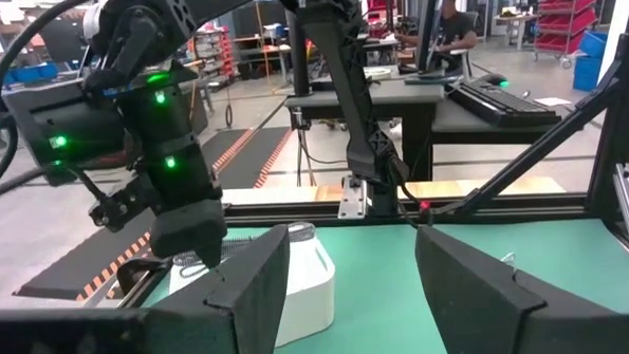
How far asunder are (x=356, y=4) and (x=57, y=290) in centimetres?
221.4

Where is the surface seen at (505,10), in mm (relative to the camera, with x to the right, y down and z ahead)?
(2734, -2387, 4787)

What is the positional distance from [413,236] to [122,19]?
0.50 meters

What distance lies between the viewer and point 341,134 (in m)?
3.47

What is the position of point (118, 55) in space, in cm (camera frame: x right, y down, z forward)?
(-15.4, -9.6, 27.2)

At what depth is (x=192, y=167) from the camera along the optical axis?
33.8cm

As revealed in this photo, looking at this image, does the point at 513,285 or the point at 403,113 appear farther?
the point at 403,113

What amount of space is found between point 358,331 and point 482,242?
26.0cm

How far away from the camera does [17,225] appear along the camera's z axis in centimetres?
264.6

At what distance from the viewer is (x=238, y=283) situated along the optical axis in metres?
0.07

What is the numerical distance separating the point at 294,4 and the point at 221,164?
9.479 feet

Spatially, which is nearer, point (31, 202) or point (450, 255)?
point (450, 255)

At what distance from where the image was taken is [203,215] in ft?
1.00

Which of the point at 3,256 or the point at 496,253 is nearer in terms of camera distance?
the point at 496,253

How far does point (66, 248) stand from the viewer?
224.6 cm

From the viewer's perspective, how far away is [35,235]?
2.48m

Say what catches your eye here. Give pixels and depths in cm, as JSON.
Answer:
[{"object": "desk", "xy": [410, 95], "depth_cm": 90.8}]

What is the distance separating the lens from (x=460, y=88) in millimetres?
1074
